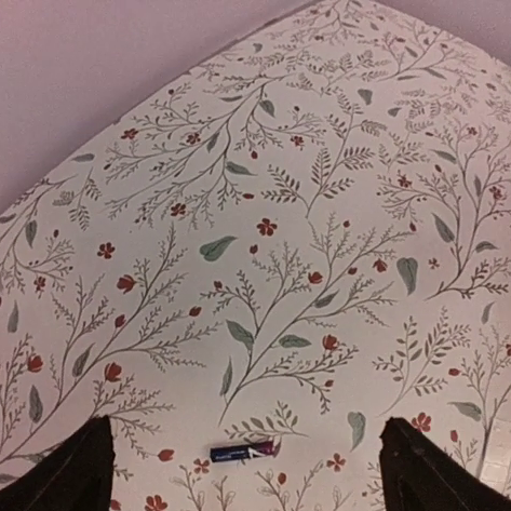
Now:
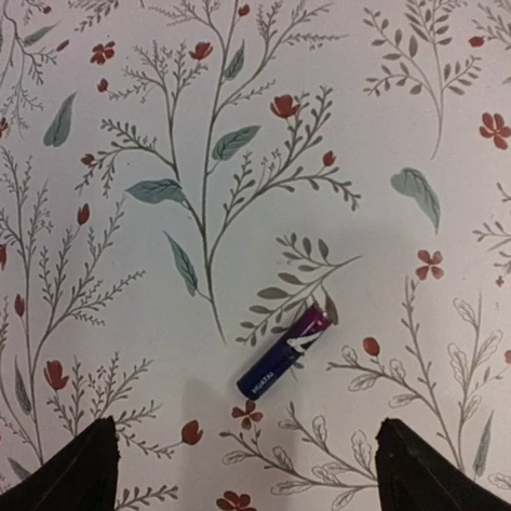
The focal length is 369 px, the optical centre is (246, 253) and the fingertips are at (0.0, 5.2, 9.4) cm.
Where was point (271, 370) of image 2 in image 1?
[231, 454]
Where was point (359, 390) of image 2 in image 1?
[261, 493]
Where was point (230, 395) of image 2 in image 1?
[202, 451]
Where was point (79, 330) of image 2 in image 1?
[147, 363]
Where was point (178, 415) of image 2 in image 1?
[167, 442]
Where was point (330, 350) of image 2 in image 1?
[263, 466]
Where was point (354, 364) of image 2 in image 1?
[268, 480]
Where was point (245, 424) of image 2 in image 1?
[196, 470]
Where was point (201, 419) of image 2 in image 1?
[176, 452]
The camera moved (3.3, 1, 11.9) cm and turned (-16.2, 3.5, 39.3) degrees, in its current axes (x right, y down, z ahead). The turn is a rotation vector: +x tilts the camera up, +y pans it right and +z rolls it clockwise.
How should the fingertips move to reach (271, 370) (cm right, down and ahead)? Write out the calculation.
Match in image 1: (231, 454)
Lens distortion: too large to triangulate
Depth ≈ 13.0 cm
Right of the camera = (x − centre x) × depth / focal length = (271 − 246) × 13.0 / 369 = 0.9 cm
Down from the camera = (y − centre y) × depth / focal length = (370 − 253) × 13.0 / 369 = 4.1 cm
Offset = (right, down, depth) − fingertips = (0.9, 4.1, 13.0) − (0.0, 5.2, 9.4) = (0.9, -1.1, 3.6) cm
Would the fingertips close on that exact spot? no
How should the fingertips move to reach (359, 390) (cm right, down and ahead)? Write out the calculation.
Match in image 1: (261, 493)
Lens distortion: too large to triangulate
Depth ≈ 13.1 cm
Right of the camera ≈ 4.3 cm
Down from the camera ≈ 5.3 cm
Offset = (right, down, depth) − fingertips = (4.3, 5.3, 13.1) − (0.0, 5.2, 9.4) = (4.3, 0.1, 3.7) cm
Would the fingertips close on that exact spot? no
